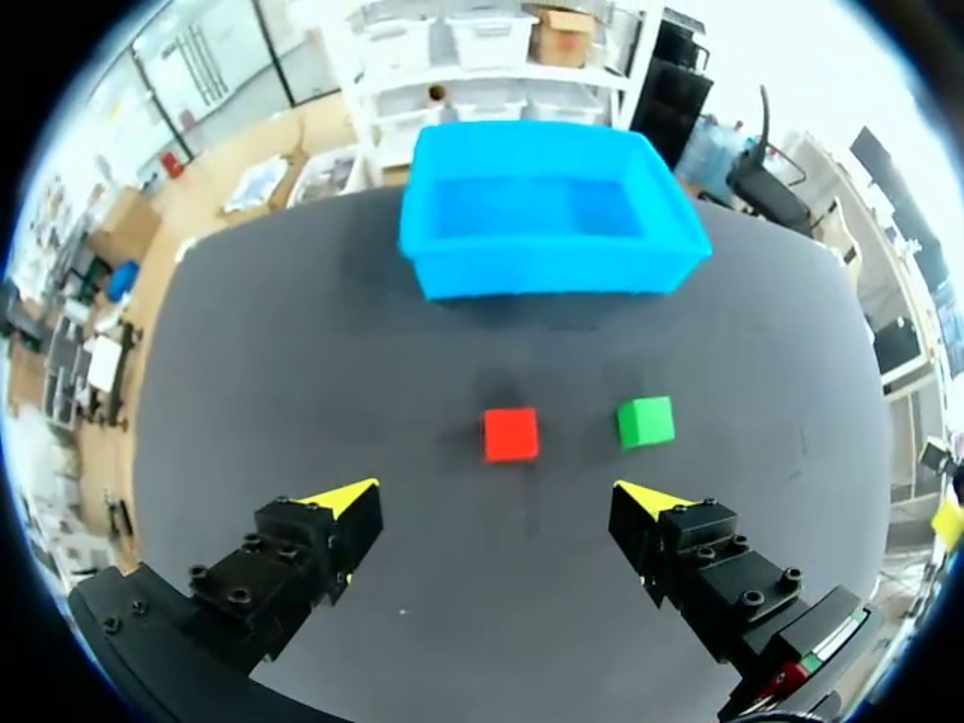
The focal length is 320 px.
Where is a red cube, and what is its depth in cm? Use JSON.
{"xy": [511, 434], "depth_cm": 18.9}
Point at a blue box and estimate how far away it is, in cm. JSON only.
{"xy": [454, 256], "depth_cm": 19.8}
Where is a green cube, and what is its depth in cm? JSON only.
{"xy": [646, 424], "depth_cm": 19.3}
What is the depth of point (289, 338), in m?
0.237
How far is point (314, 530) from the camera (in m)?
0.062
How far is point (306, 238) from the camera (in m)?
0.276
